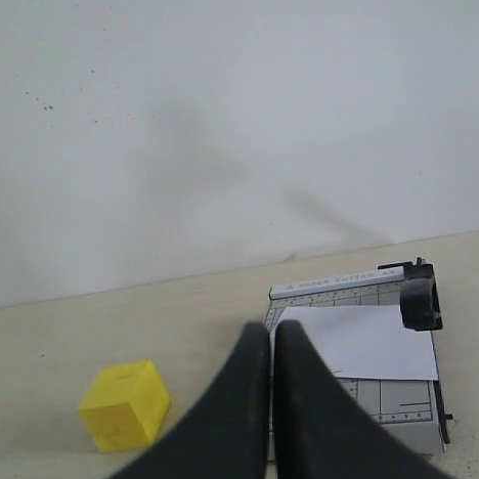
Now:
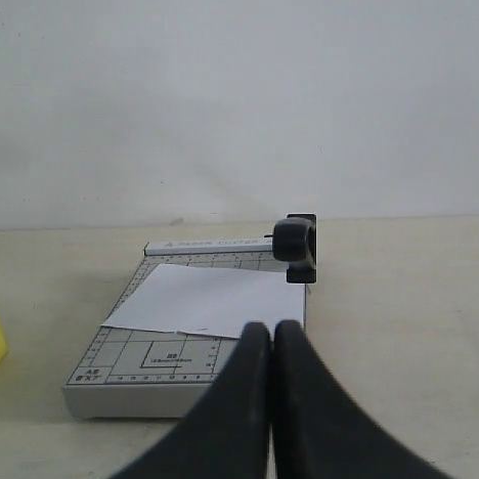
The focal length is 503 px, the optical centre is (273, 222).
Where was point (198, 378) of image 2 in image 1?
hidden
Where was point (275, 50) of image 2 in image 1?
[362, 88]
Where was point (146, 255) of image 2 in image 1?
[272, 299]
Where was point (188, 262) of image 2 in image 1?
[311, 302]
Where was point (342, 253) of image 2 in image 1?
[458, 273]
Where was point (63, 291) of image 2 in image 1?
[204, 338]
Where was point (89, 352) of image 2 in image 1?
hidden
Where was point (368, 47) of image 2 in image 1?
[455, 68]
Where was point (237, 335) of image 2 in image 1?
[372, 375]
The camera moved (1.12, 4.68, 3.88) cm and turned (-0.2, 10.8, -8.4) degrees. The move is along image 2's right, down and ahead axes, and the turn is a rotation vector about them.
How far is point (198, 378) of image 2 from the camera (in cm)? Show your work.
Same point in image 1: hidden, so can't triangulate
Estimated depth ~ 38.5 cm
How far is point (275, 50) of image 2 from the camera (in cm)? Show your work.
Same point in image 1: (362, 88)
Lens distortion: small
Without the rotation = (362, 88) rotated by (0.2, -10.8, 8.4) degrees = (285, 96)
Disparity in y = 96 - 50 = 46 px
Pixels from centre = 96 - 222 = -126 px
Depth = (focal length * move down - pixels from centre * move ahead) / disparity = (503 * 4.68 - (-126) * 3.88) / 46 = (2354.04 - (-488.88)) / 46 = 2842.92 / 46 = 61.8 cm
